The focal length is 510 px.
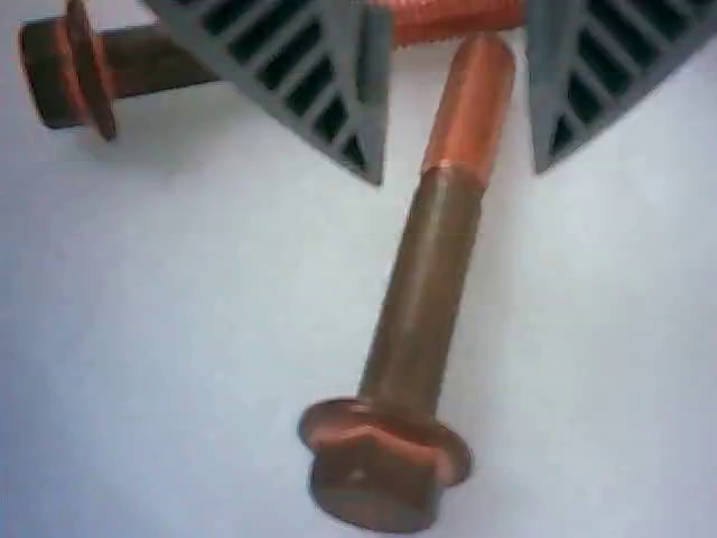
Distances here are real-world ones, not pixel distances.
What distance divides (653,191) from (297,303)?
0.112 meters

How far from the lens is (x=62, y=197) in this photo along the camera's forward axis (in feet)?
0.470

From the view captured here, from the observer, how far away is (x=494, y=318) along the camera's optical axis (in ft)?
0.567

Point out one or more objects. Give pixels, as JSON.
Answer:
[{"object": "crossing bolt", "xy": [67, 62]}]

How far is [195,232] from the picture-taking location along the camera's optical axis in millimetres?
151

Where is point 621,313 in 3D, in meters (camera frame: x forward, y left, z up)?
(0.173, -0.093, -0.017)

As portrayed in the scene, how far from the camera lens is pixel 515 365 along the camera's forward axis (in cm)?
18.5

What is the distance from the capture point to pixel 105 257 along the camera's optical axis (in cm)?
15.4

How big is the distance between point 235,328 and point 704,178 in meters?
0.150

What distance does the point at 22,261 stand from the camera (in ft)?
0.505

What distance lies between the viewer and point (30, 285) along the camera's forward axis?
0.520 ft

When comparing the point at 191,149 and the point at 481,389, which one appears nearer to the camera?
the point at 191,149

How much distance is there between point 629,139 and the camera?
0.461 ft

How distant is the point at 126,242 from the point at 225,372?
0.058 metres

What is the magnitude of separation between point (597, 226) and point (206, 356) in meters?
0.133

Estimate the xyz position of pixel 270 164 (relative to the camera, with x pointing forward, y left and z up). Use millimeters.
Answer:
(140, 21, 27)
